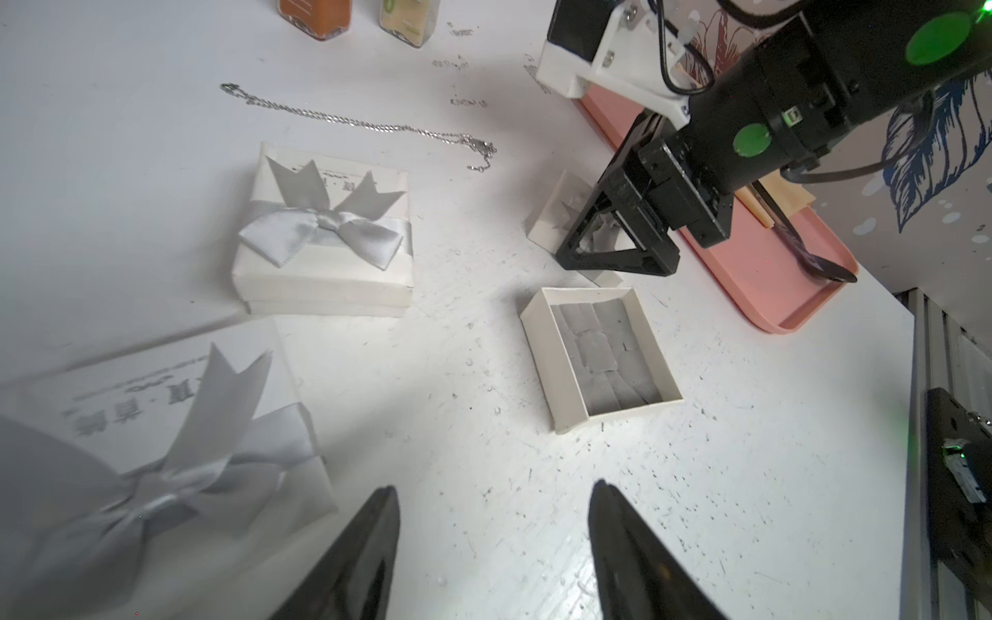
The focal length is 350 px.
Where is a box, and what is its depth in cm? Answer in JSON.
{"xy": [587, 354], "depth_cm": 20.2}
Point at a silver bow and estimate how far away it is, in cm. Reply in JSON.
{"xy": [280, 233], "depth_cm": 14.8}
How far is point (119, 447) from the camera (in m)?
0.102
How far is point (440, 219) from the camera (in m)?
0.239
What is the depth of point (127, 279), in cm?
15.6
